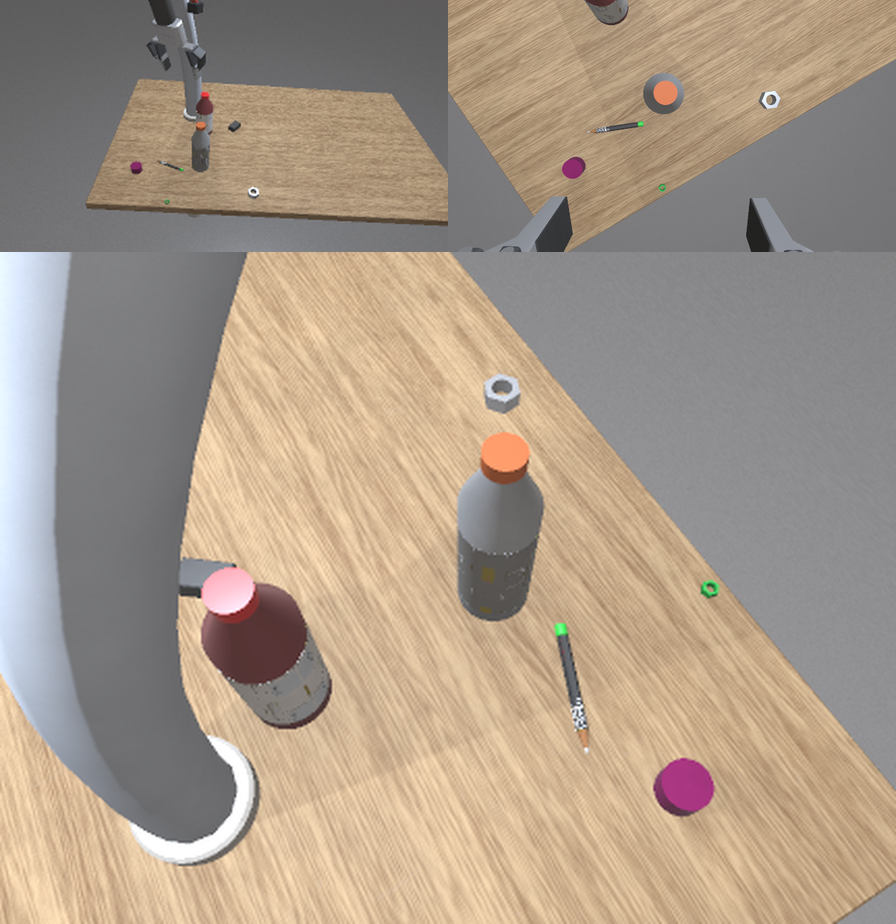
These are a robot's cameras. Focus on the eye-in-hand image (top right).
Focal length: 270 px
* **Camera frame vertical offset sign from the tool axis for the bottle located at [663, 93]:** Up
* **the cylinder depth value:** 50 cm
* **the cylinder L/R of the gripper:** Left
* **range to the pencil from gripper tips:** 39 cm
* **axial distance tip to the bottle located at [663, 93]:** 22 cm
